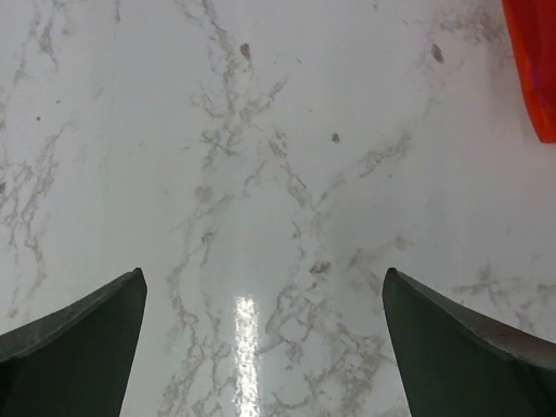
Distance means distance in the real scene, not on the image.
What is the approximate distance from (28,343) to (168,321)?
0.677 ft

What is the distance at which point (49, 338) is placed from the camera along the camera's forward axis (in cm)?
8.7

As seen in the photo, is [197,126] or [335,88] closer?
[335,88]

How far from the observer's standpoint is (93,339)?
104 millimetres

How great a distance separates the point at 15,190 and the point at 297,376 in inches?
10.67

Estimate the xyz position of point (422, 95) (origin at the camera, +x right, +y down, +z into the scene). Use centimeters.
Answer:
(8.9, -6.9, 26.5)

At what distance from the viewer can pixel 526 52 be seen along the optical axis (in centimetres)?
23.2

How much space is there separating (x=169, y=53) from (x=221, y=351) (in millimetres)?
222

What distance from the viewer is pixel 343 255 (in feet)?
0.85

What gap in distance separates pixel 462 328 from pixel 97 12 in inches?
14.75

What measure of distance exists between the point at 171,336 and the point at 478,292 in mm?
192

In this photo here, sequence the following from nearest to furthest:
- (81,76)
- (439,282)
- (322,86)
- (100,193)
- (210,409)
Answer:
(439,282), (210,409), (322,86), (100,193), (81,76)

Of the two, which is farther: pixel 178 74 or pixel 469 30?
pixel 178 74

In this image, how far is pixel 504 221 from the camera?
0.24 meters

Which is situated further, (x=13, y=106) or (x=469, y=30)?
(x=13, y=106)

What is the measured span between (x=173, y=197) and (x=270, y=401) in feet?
0.49

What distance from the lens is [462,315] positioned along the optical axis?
0.332 feet

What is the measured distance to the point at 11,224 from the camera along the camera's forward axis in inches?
13.23

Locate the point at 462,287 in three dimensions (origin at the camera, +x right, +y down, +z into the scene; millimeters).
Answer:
(103, 45, 238)

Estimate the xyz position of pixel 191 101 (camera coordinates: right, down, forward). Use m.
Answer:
(-0.063, -0.078, 0.310)

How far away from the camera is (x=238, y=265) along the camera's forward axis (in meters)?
0.28

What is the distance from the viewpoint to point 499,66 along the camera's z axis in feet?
0.84

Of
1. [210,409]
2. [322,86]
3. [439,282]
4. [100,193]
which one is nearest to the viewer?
[439,282]
